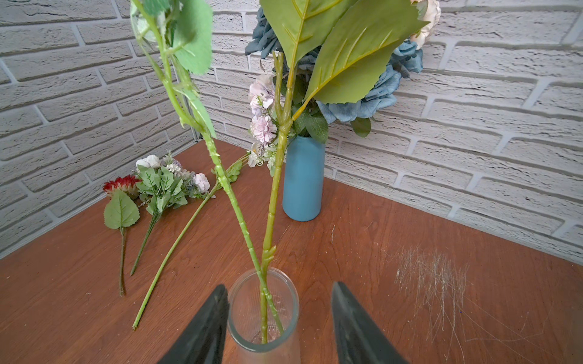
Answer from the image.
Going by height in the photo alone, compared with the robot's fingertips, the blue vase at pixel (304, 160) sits higher.
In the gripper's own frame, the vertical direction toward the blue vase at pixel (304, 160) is down.
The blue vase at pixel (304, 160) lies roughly 33 centimeters from the fingertips.
